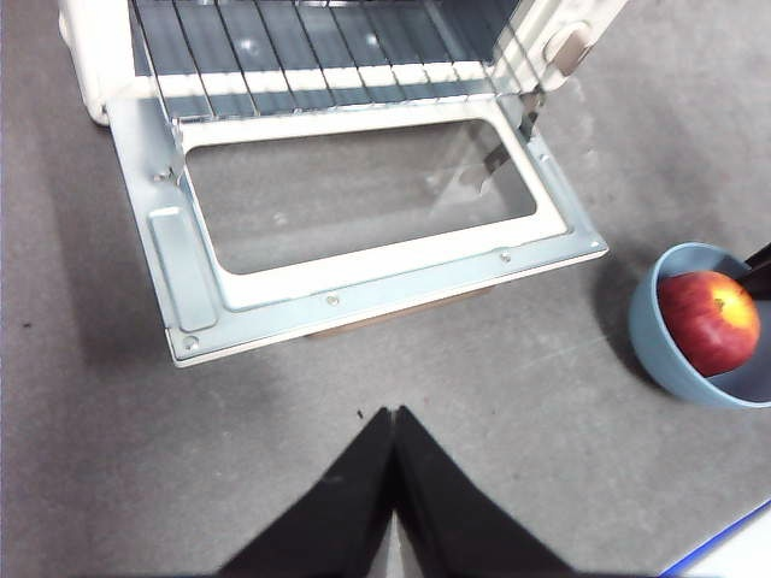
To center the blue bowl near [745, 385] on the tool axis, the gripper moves 0.245 m to the right and 0.127 m down.
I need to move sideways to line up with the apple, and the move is 0.210 m to the right.
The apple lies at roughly 0.371 m from the camera.
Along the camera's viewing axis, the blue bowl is 0.386 m out.
